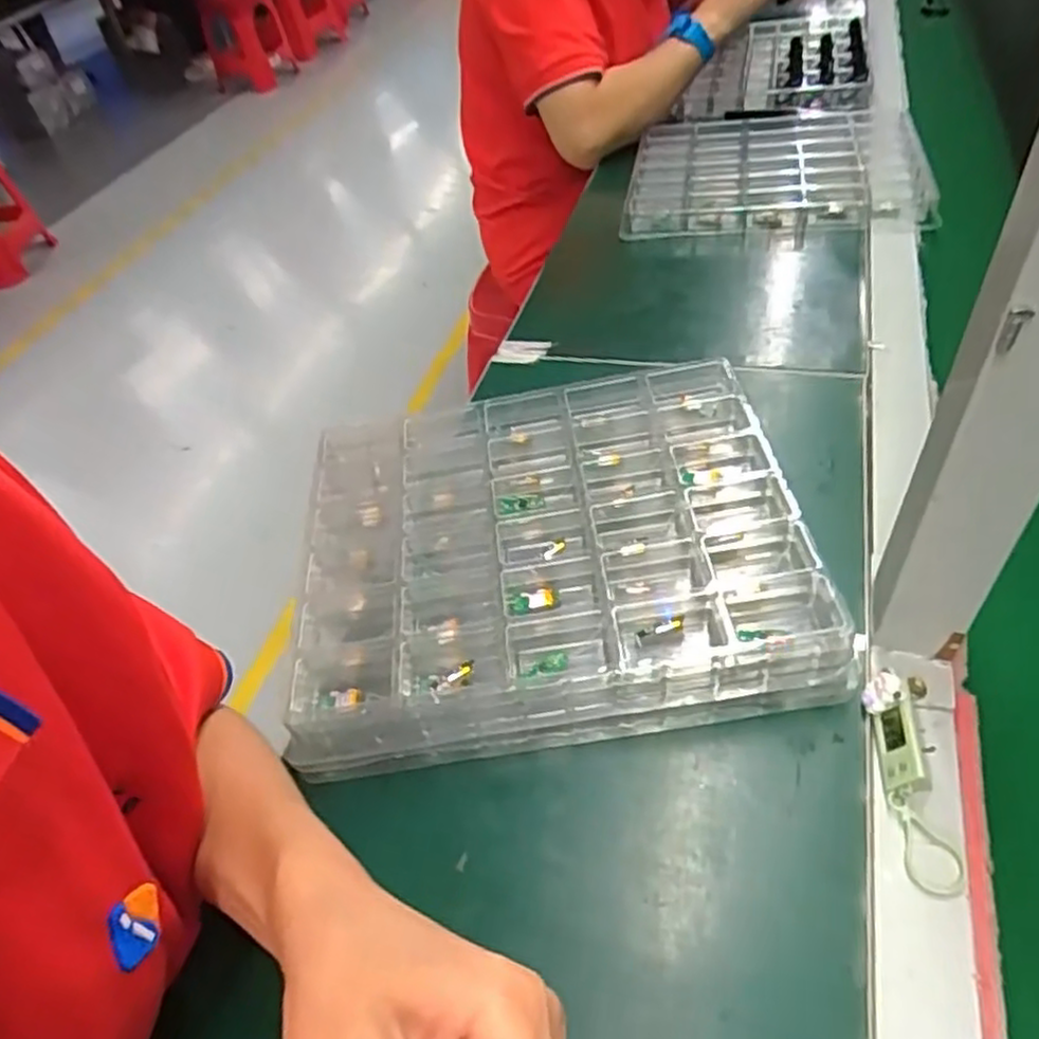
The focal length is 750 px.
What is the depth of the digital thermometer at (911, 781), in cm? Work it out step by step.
Edges: (885, 668), (940, 899)
Physical size ≈ 11.3 cm
Apparent size = √((940 − 885)² + (899 − 668)²) = 237 px
Distance = focal length × physical size / apparent size = 750 × 11.3 / 237 = 35.8 cm
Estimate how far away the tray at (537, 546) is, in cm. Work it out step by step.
Edges: (286, 713), (853, 622)
Physical size ≈ 35.2 cm
Apparent size = √((853 − 286)² + (713 − 622)²) = 574 px
Distance = focal length × physical size / apparent size = 750 × 35.2 / 574 = 46.0 cm
